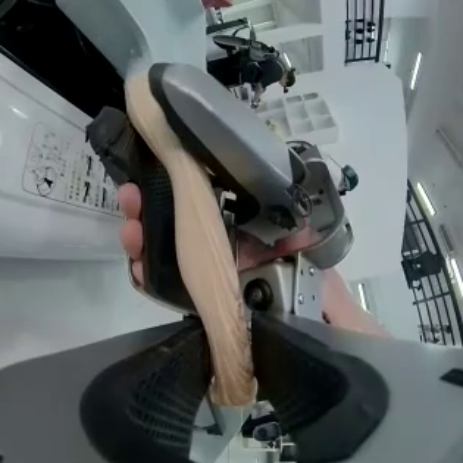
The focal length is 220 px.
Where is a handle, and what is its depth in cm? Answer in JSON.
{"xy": [193, 222], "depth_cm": 9.7}
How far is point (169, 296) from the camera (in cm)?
9.3
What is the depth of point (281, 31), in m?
3.25
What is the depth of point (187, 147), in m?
0.08
